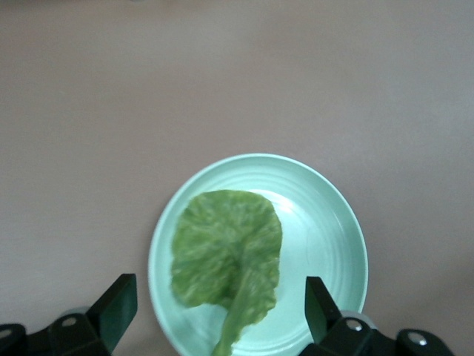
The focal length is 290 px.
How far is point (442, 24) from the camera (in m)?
0.391
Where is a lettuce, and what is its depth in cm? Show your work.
Location: (226, 246)
Opposite edges: (171, 269), (278, 277)
Span in the image = √((278 − 171)² + (277 − 269)²) = 107 px
True span ≈ 9.6 cm
Distance from the camera = focal length × true span ÷ span in the image = 290 × 9.6 ÷ 107 = 26.0 cm
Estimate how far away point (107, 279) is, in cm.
24.5
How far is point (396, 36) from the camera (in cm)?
37.0
